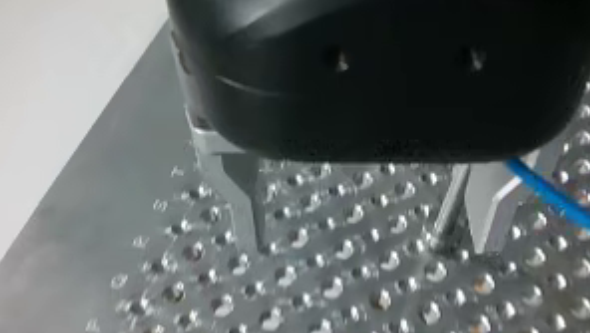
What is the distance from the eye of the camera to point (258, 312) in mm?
237

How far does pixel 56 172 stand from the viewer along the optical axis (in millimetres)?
281

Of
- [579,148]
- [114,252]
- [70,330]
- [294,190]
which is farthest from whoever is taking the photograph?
[579,148]

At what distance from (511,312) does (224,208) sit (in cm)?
12.9

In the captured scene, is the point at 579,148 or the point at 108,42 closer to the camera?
the point at 579,148

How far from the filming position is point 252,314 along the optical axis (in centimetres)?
23.7

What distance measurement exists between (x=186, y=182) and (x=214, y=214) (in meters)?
0.02

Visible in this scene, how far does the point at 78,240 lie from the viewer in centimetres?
25.7

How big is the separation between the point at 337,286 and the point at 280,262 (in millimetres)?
26

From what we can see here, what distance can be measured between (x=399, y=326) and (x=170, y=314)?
9.0 centimetres

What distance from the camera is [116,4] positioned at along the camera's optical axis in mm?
362

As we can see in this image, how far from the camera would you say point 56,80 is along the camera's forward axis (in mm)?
319

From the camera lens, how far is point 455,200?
0.783 ft

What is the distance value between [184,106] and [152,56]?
0.135 ft

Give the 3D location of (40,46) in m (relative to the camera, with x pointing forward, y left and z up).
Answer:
(0.335, 0.134, 0.063)

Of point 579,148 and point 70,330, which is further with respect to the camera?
point 579,148

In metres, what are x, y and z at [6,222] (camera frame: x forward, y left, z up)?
(0.262, 0.121, -0.024)

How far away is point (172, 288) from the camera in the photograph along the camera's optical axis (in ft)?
0.80

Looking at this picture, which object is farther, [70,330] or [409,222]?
[409,222]

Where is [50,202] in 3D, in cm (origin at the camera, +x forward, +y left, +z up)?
(26.9, 10.6, -1.6)

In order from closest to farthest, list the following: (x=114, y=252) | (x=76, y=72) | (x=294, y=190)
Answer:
(x=114, y=252) → (x=294, y=190) → (x=76, y=72)

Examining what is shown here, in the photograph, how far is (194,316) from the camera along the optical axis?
0.24 metres

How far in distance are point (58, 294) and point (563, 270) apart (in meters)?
0.21
